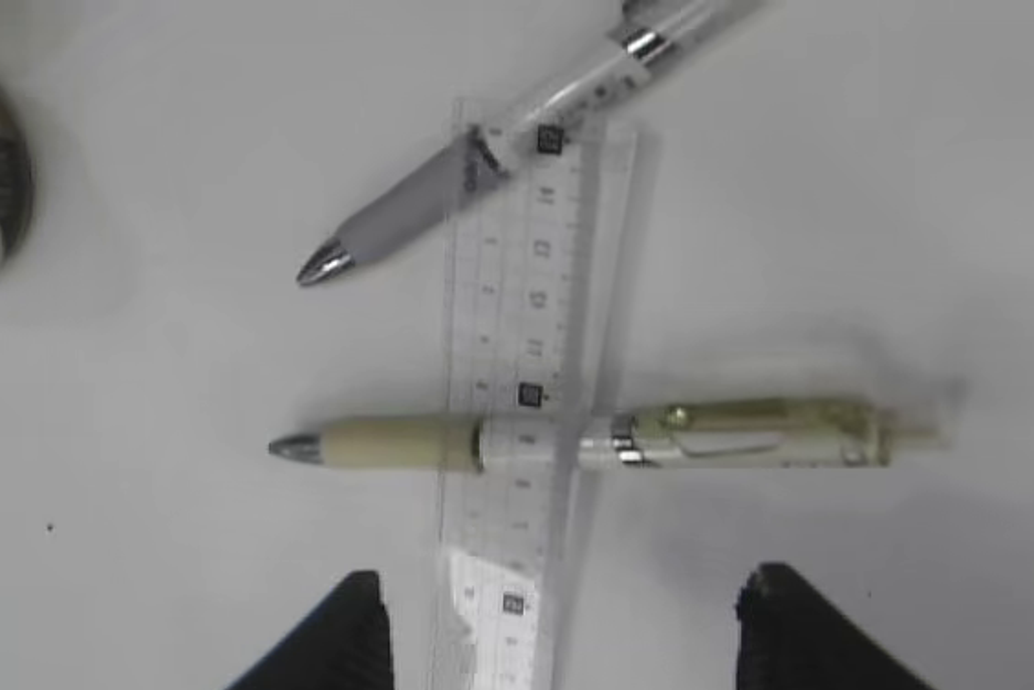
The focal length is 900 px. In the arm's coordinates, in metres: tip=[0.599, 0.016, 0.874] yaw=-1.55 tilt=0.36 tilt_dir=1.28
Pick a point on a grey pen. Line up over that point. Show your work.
Grey pen: pixel (509, 149)
Going straight down, the gripper lands at: (669, 422)
Offset right in the image ≈ -0.038 m
Offset up in the image ≈ 0.054 m
Image right, in the arm's axes = (cos(yaw), sin(yaw)) = (cos(-1.55), sin(-1.55)) = (0.021, -1.000)
Image up, in the arm's axes = (-sin(yaw), cos(yaw)) = (1.000, 0.021)
Move = offset right * image right + offset up * image up = -0.038 * (0.021, -1.000) + 0.054 * (1.000, 0.021) = (0.053, 0.039) m
Goal = tip + move = (0.599, 0.016) + (0.053, 0.039) = (0.652, 0.055) m
Length of the move = sqrt(0.053^2 + 0.039^2) = 0.066 m
Lined up to begin with (within 0.02 m)? 0.066 >= 0.02, so no
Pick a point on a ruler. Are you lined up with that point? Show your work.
Ruler: pixel (520, 551)
Going straight down, the gripper lands at: (669, 422)
Offset right in the image ≈ -0.034 m
Offset up in the image ≈ -0.036 m
Image right, in the arm's axes = (cos(yaw), sin(yaw)) = (cos(-1.55), sin(-1.55)) = (0.021, -1.000)
Image up, in the arm's axes = (-sin(yaw), cos(yaw)) = (1.000, 0.021)
Move = offset right * image right + offset up * image up = -0.034 * (0.021, -1.000) + (-0.036) * (1.000, 0.021) = (-0.037, 0.033) m
Goal = tip + move = (0.599, 0.016) + (-0.037, 0.033) = (0.562, 0.049) m
Length of the move = sqrt((-0.037)^2 + 0.033^2) = 0.050 m
Lined up (within 0.02 m)? 0.050 >= 0.02, so no
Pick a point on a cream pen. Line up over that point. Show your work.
Cream pen: pixel (603, 440)
Going straight down, the gripper lands at: (669, 422)
Offset right in the image ≈ -0.015 m
Offset up in the image ≈ -0.007 m
Image right, in the arm's axes = (cos(yaw), sin(yaw)) = (cos(-1.55), sin(-1.55)) = (0.021, -1.000)
Image up, in the arm's axes = (-sin(yaw), cos(yaw)) = (1.000, 0.021)
Move = offset right * image right + offset up * image up = -0.015 * (0.021, -1.000) + (-0.007) * (1.000, 0.021) = (-0.007, 0.015) m
Goal = tip + move = (0.599, 0.016) + (-0.007, 0.015) = (0.592, 0.031) m
Length of the move = sqrt((-0.007)^2 + 0.015^2) = 0.017 m
Lined up to begin with (within 0.02 m)? 0.017 < 0.02, so yes
